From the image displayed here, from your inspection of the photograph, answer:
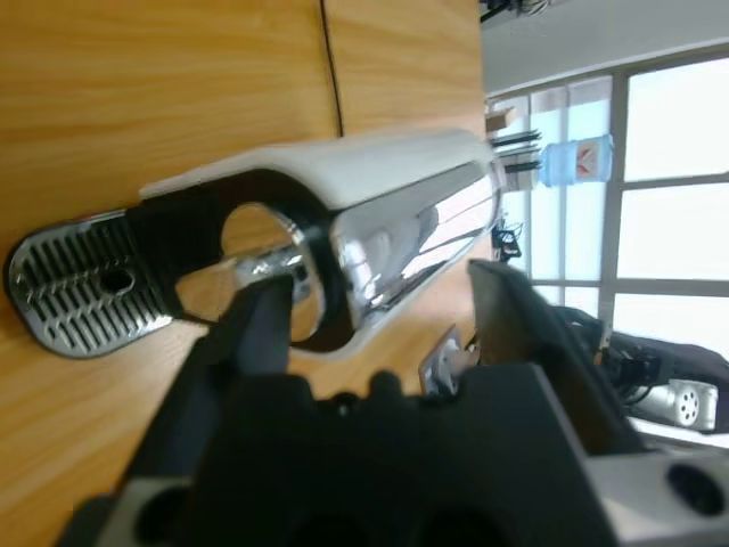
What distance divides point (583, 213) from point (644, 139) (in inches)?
24.95

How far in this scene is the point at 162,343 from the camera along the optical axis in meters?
0.275

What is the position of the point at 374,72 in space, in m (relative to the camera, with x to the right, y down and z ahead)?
(0.003, -0.315, 0.476)

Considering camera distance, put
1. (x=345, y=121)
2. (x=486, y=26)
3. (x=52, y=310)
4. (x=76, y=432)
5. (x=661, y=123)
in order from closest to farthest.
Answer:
(x=52, y=310) → (x=76, y=432) → (x=345, y=121) → (x=486, y=26) → (x=661, y=123)

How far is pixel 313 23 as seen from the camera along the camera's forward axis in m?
0.379

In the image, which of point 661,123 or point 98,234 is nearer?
point 98,234

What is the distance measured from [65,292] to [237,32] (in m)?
0.267

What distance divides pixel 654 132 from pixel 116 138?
3.279m

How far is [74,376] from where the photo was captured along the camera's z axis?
0.229 meters

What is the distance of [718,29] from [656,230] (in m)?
1.356

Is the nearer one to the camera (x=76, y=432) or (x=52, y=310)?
(x=52, y=310)

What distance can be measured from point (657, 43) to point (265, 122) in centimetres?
259.3

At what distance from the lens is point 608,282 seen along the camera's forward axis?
2868 millimetres

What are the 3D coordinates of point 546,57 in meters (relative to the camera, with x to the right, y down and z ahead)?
(1.105, -1.511, 2.126)

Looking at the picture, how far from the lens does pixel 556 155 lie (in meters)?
2.183

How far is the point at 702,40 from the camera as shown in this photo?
5.620 ft

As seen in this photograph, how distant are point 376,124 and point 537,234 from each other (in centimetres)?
296.5

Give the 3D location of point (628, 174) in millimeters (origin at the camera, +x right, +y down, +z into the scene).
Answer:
(1960, -923, 2567)

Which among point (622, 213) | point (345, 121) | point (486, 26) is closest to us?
point (345, 121)

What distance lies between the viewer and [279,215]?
14.5 cm

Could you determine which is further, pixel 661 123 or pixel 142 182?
pixel 661 123

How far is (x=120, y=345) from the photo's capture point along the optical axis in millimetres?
229

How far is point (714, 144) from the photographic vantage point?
2237 mm
